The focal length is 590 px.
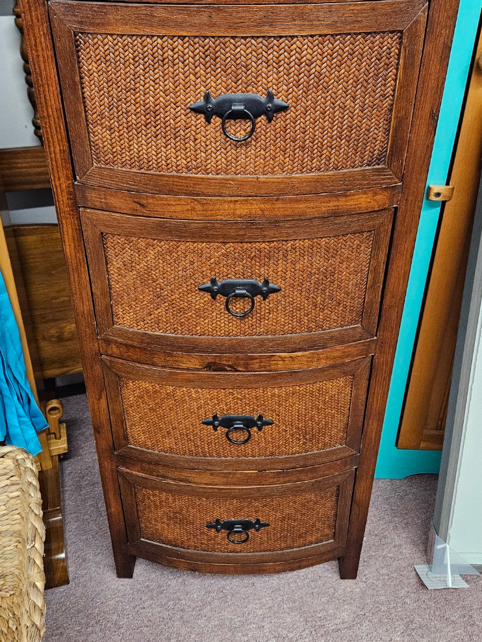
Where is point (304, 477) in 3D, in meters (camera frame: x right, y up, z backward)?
(0.11, -0.27, -1.05)

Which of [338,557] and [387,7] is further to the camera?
[338,557]

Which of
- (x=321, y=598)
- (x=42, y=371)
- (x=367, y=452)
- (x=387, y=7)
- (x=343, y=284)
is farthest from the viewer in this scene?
(x=42, y=371)

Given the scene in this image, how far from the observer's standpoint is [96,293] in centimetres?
87

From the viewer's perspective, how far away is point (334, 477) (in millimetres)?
1067

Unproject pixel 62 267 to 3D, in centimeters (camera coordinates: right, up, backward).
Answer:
(-44, 13, -142)

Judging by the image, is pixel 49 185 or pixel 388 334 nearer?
pixel 388 334

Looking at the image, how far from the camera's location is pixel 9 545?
1094mm

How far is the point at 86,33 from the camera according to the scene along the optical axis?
0.68m

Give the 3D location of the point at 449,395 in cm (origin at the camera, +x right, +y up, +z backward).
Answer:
(42, -15, -120)

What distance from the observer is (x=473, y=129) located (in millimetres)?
1036

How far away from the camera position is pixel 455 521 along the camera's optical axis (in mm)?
1233

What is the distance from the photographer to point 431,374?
1299 millimetres

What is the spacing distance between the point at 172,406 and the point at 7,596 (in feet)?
1.50

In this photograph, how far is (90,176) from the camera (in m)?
0.76

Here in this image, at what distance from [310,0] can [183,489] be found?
31.6 inches

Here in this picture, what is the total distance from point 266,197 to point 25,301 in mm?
687

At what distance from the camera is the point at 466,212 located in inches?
44.0

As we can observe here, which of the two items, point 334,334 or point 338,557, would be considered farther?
point 338,557

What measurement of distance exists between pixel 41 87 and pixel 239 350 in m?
0.45

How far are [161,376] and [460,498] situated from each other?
69cm

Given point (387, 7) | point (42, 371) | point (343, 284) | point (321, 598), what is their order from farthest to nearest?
1. point (42, 371)
2. point (321, 598)
3. point (343, 284)
4. point (387, 7)

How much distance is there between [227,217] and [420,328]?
63cm
